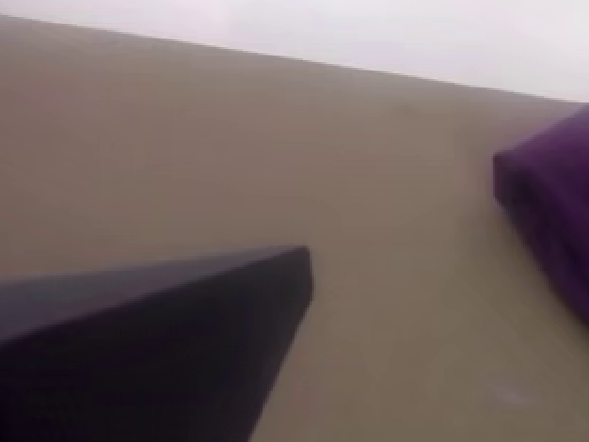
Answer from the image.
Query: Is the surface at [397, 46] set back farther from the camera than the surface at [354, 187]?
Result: yes
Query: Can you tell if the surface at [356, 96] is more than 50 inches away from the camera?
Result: no
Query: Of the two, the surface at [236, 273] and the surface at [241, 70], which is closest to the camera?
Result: the surface at [236, 273]
